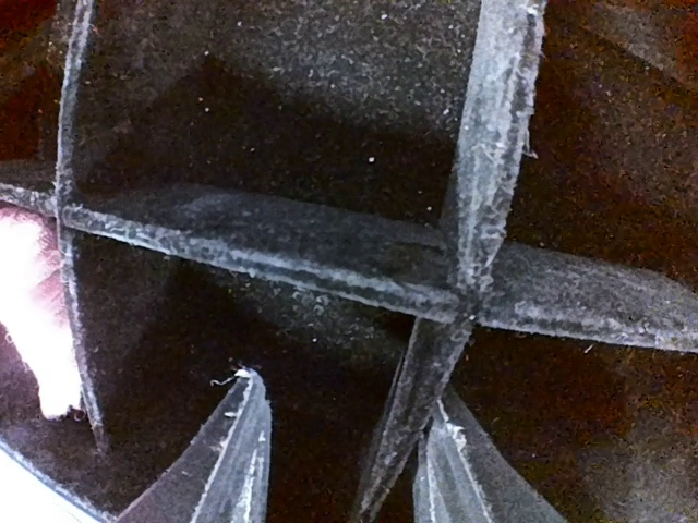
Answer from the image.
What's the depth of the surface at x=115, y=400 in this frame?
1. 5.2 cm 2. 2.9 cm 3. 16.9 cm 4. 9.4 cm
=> 4
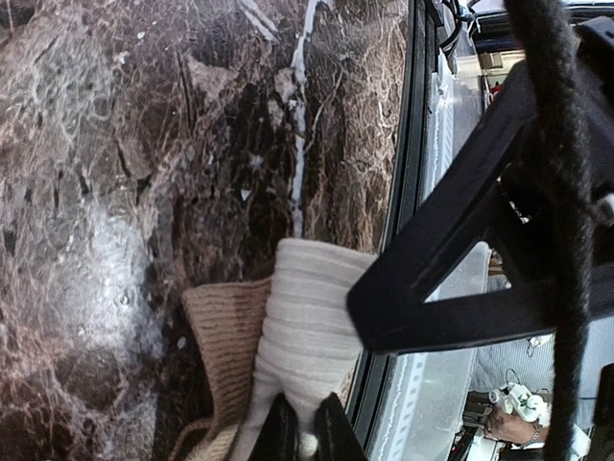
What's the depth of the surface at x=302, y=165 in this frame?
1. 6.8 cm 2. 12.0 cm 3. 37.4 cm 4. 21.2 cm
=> 2
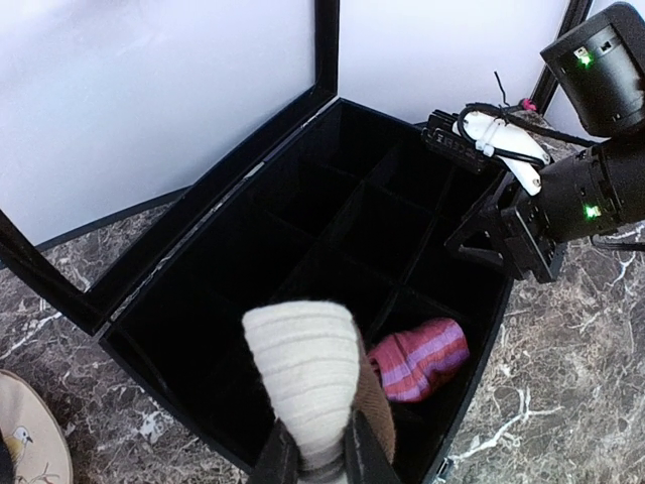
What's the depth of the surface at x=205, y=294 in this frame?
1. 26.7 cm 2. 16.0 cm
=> 1
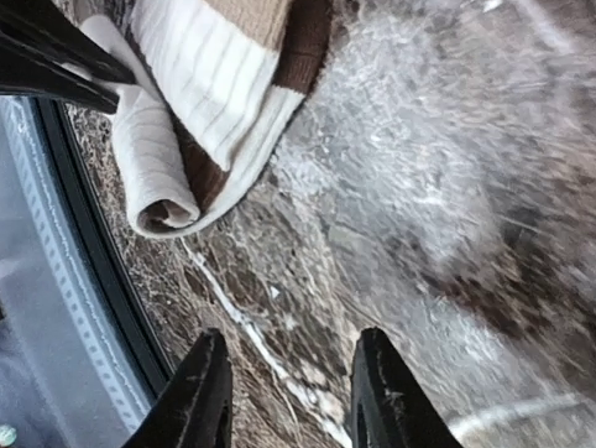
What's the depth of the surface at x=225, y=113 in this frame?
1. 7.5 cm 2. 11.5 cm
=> 2
